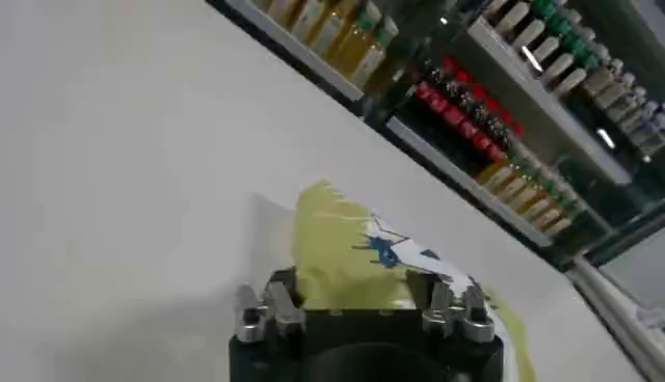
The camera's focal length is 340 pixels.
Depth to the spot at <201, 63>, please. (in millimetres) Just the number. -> 315
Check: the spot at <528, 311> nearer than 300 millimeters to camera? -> No.
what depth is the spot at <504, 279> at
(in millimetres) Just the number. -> 445
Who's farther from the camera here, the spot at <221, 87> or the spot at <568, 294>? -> spot at <568, 294>
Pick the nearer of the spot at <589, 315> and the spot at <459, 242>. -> spot at <459, 242>
